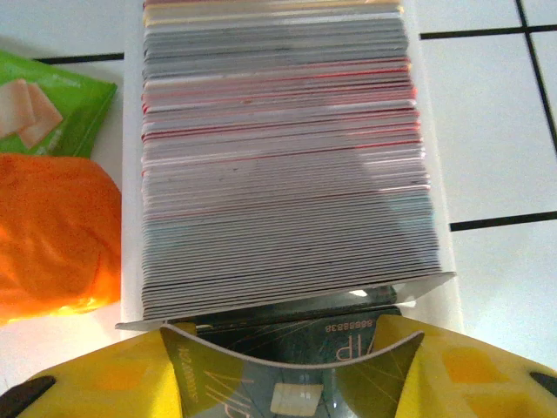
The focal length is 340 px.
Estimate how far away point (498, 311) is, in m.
0.154
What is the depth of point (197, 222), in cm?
9.7
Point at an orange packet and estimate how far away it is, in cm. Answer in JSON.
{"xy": [52, 235], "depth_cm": 9.5}
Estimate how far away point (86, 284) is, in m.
0.100
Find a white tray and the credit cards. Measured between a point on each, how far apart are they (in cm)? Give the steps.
White tray: at (131, 131), depth ~ 11.6 cm
Credit cards: at (278, 157), depth ~ 10.2 cm
Gap across the image ~ 5.1 cm
Depth gap = 11.6 - 10.2 = 1.4 cm
Straight-line distance = sqrt(gap across the image**2 + depth gap**2) = sqrt(5.1**2 + 1.4**2) = 5.3 cm
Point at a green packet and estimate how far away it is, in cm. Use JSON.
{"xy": [52, 104], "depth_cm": 14.5}
